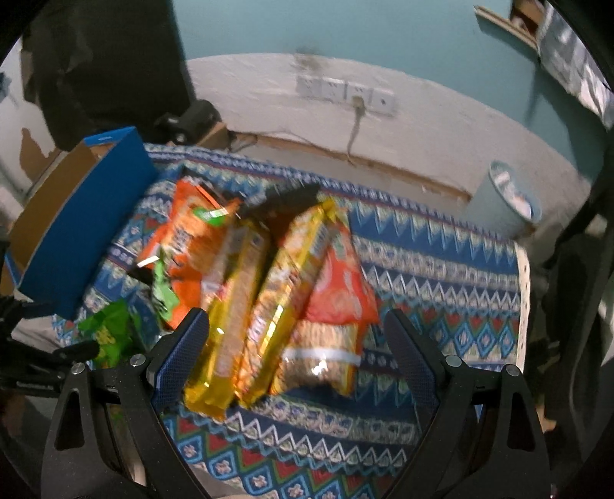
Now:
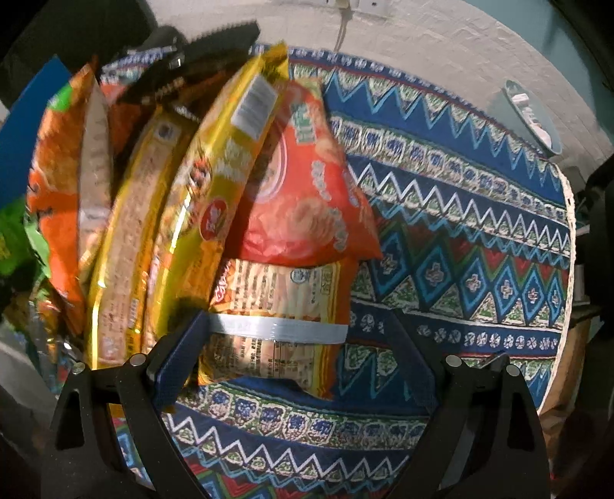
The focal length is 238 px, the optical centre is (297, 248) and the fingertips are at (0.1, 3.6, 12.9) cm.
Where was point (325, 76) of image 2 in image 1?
[350, 205]
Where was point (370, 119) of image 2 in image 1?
[376, 238]
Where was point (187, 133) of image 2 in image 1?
[266, 241]
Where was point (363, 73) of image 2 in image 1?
[374, 203]
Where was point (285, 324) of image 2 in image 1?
[331, 351]
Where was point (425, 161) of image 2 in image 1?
[409, 263]
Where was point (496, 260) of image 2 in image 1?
[455, 320]
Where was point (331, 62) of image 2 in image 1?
[355, 195]
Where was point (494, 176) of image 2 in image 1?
[456, 266]
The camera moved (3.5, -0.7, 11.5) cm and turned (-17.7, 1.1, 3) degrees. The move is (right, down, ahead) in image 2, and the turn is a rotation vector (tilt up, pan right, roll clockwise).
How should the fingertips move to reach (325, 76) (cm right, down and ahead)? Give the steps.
In image 1: (350, 205)
Lens distortion: too large to triangulate
Depth ≈ 15.8 cm
Right of the camera ≈ 2.3 cm
Down from the camera ≈ -14.3 cm
Offset = (right, down, depth) - fingertips = (2.3, -14.3, 15.8) - (0.1, 3.6, 12.9) = (2.2, -17.9, 2.9) cm
Between the fingers? no
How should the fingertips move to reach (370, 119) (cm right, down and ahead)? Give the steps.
In image 1: (376, 238)
Lens distortion: too large to triangulate
Depth ≈ 15.7 cm
Right of the camera ≈ 5.6 cm
Down from the camera ≈ -9.9 cm
Offset = (right, down, depth) - fingertips = (5.6, -9.9, 15.7) - (0.1, 3.6, 12.9) = (5.5, -13.5, 2.8) cm
Between the fingers? no
